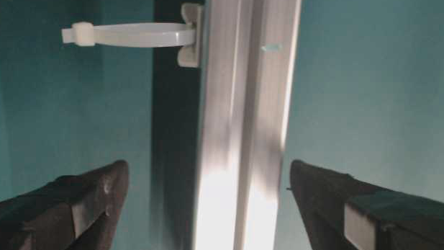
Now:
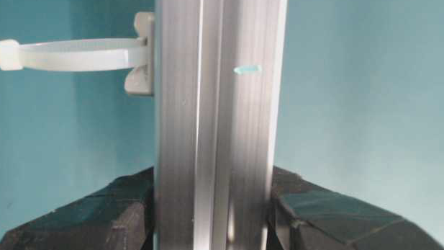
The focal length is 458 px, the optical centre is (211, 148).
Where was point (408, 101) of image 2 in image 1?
out of view
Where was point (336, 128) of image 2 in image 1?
[396, 121]
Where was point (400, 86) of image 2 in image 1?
out of view
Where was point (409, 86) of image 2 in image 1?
out of view
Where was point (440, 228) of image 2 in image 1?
out of view
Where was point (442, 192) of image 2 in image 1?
out of view
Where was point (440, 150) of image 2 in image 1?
out of view
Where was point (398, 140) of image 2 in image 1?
out of view
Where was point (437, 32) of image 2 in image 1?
out of view
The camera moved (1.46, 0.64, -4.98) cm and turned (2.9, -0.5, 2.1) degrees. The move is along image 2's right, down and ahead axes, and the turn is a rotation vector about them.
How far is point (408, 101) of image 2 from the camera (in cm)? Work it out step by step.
In image 1: out of view, so can't triangulate
Depth ≈ 25.0 cm
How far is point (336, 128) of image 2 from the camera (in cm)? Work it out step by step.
In image 1: (396, 121)
Lens distortion: small
Without the rotation = (396, 121) rotated by (-2.9, 0.5, -2.1) degrees = (400, 137)
Disparity in x = 400 - 336 = 64 px
Pixels from centre = 400 - 211 = 189 px
Depth = (focal length · move right - pixels from centre · move ahead) / disparity = (458 · 1.46 - 189 · (-4.98)) / 64 = (668.68 - (-941.22)) / 64 = 1609.9 / 64 = 25.2 cm
